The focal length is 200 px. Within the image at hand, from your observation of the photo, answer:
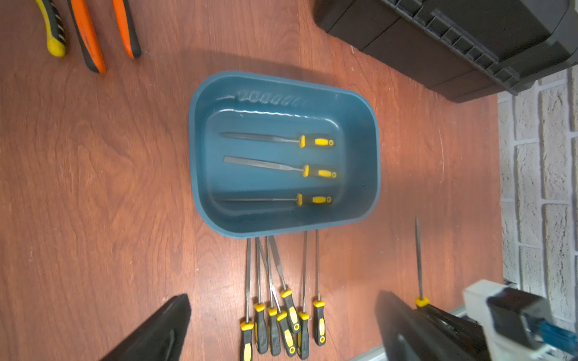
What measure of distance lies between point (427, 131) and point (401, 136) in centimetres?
8.1

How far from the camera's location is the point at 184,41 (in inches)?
10.14

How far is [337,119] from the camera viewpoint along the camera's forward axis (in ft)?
1.08

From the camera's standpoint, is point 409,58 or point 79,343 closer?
point 79,343

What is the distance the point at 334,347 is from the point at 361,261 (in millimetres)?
140

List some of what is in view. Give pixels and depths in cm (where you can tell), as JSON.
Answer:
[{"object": "storage box", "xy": [191, 149], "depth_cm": 19.8}, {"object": "loose files", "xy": [275, 312]}]

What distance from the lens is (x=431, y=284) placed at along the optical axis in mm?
433

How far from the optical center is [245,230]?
0.22 metres

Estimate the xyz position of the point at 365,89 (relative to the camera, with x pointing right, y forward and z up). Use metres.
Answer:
(0.147, 0.368, 0.161)

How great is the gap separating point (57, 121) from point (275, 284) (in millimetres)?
313

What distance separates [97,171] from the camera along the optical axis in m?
0.22

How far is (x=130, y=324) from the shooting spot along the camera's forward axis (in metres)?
0.23

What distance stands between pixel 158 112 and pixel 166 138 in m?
0.03

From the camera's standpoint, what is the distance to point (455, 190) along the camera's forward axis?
470 mm

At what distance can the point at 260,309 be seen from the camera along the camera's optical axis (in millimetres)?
274

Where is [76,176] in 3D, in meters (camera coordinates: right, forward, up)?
(-0.224, 0.217, 0.007)

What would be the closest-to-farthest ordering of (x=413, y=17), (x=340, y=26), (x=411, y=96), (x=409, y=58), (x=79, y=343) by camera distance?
(x=79, y=343)
(x=413, y=17)
(x=340, y=26)
(x=409, y=58)
(x=411, y=96)

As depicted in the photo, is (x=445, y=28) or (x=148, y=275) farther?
(x=445, y=28)
